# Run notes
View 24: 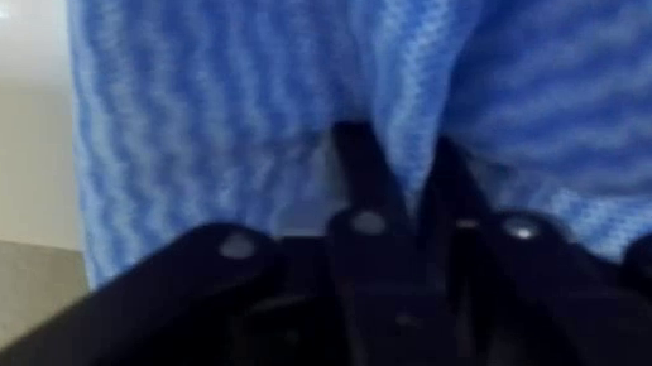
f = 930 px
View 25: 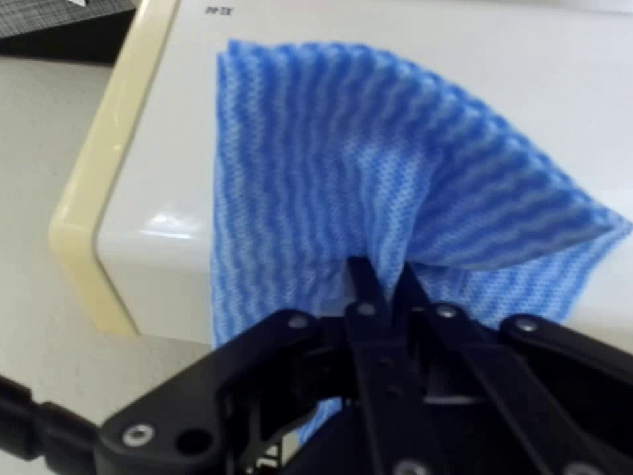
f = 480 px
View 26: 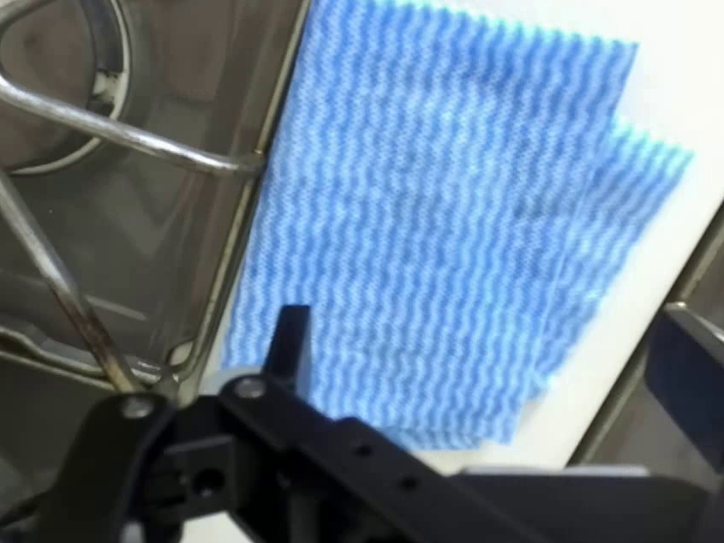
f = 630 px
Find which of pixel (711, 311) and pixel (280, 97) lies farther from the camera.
Pixel (711, 311)
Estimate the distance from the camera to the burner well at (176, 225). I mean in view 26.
~26.1 centimetres
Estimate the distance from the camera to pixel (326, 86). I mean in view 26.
~21.5 centimetres
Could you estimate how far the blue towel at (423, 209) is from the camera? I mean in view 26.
~23.3 centimetres
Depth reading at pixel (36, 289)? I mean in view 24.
~36.4 centimetres
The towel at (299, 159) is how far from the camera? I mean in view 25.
~14.5 centimetres
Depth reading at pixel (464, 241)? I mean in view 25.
~15.5 centimetres
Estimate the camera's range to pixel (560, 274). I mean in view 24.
~12.0 centimetres
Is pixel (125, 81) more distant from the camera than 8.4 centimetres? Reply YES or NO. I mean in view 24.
YES
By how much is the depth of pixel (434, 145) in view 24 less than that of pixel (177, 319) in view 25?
6.5 centimetres
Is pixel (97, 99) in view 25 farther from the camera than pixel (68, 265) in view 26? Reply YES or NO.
YES
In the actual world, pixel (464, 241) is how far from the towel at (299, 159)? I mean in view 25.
~5.8 centimetres
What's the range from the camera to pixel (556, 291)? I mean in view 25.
~17.0 centimetres
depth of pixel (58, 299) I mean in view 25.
~41.3 centimetres
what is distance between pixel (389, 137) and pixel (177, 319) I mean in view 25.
~13.5 centimetres
